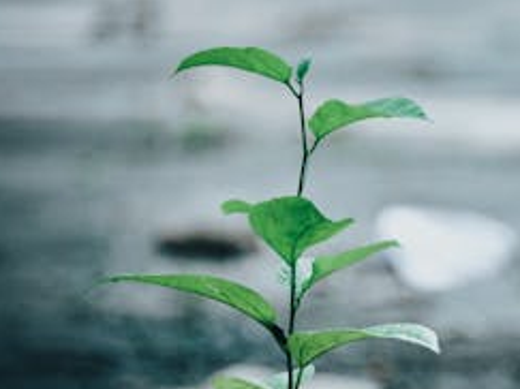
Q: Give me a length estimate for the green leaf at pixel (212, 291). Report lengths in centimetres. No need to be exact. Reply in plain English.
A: Somewhere around 7 centimeters.
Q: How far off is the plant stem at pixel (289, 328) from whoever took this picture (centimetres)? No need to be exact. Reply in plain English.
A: It's 72 centimeters away.
